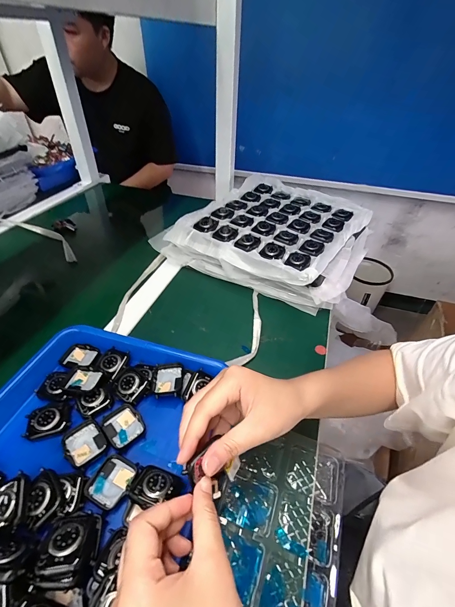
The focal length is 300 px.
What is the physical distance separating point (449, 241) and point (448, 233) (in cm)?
4.2

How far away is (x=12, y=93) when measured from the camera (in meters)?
0.942

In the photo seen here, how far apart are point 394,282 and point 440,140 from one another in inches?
28.84

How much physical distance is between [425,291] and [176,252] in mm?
1165

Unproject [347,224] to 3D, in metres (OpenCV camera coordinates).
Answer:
(0.222, -0.145, 0.550)

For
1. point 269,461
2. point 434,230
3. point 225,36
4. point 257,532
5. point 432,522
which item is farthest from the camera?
point 434,230

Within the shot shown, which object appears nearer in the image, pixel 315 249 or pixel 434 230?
pixel 315 249

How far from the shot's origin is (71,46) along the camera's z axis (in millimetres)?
838

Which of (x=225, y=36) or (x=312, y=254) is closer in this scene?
(x=312, y=254)

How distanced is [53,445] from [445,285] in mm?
1435

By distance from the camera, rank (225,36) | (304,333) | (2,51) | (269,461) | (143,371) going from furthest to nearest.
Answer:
(2,51) > (225,36) > (304,333) > (143,371) > (269,461)

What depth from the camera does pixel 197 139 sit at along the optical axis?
3.667 ft

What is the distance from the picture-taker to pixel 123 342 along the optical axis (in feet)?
1.289

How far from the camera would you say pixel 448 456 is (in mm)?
243

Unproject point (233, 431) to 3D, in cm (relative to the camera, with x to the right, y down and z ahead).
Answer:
(0.5, 10.6, 24.7)

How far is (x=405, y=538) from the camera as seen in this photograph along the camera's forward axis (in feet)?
0.758

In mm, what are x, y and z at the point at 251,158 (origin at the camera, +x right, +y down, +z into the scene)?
(85, -505, 1034)

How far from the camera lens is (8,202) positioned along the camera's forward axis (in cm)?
73.9

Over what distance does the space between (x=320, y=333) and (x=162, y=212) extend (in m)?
1.060

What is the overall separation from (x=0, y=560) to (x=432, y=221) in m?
1.307

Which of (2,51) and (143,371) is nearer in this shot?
(143,371)

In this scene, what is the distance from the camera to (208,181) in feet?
4.003

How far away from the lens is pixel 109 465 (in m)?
0.295
